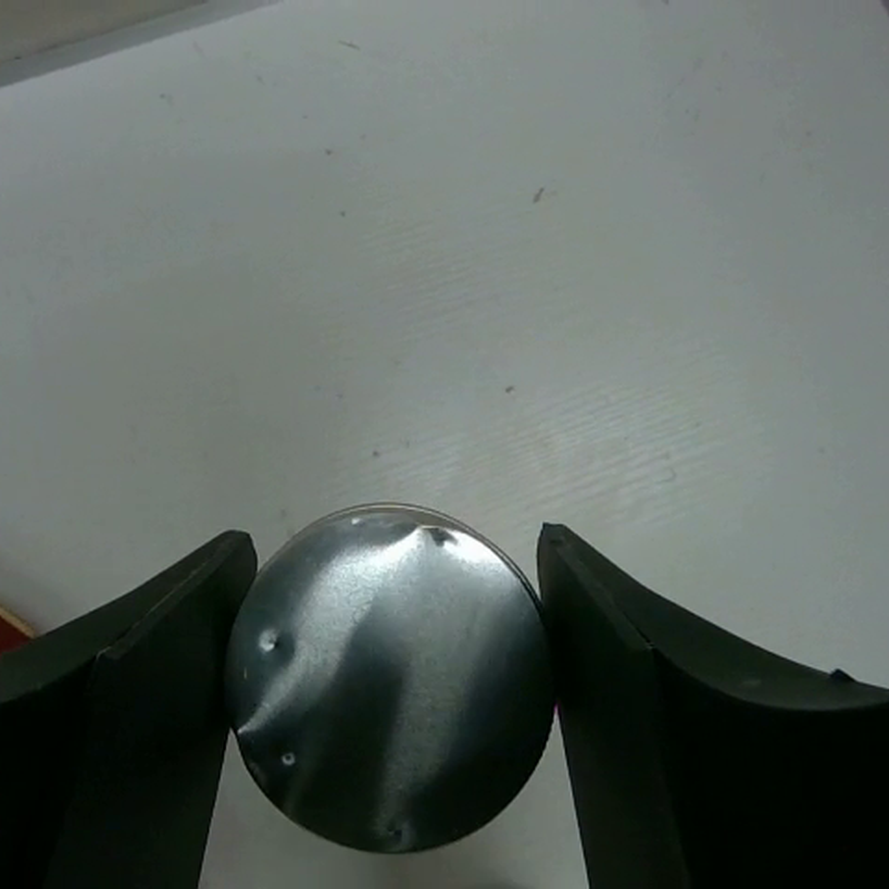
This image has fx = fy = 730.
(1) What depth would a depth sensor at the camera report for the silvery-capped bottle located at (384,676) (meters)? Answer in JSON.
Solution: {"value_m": 0.11}
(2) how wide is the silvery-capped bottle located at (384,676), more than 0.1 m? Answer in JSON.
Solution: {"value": false}
